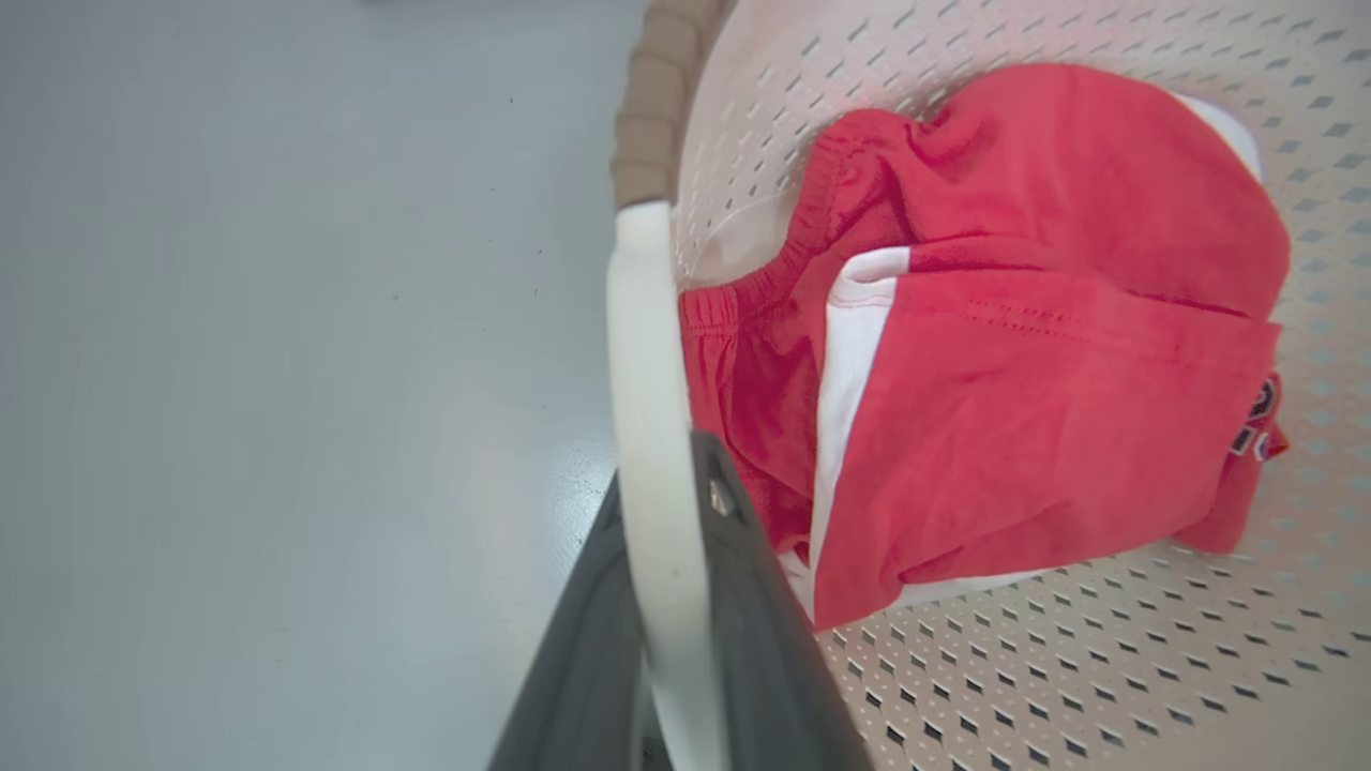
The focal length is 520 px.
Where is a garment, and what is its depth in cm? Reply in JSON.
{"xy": [978, 373], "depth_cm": 15.1}
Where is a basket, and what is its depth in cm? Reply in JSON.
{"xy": [1178, 656], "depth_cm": 17.3}
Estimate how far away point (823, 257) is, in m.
0.171
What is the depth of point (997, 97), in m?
0.152
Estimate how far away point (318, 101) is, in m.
0.383
